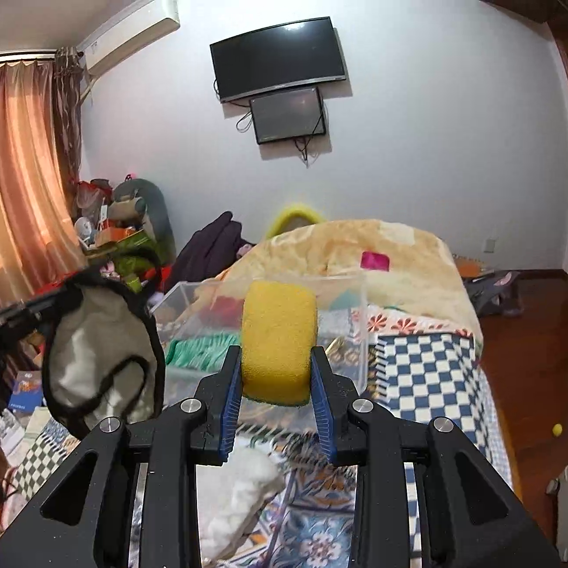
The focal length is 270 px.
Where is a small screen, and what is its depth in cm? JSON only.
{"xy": [288, 115], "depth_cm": 124.7}
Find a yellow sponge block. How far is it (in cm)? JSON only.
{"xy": [279, 341], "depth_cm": 11.7}
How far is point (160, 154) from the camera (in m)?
1.588
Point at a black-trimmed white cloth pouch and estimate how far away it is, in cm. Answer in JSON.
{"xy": [102, 350], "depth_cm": 15.4}
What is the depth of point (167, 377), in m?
0.226
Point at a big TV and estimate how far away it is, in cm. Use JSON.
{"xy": [279, 57], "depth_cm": 107.6}
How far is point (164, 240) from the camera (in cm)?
177.7
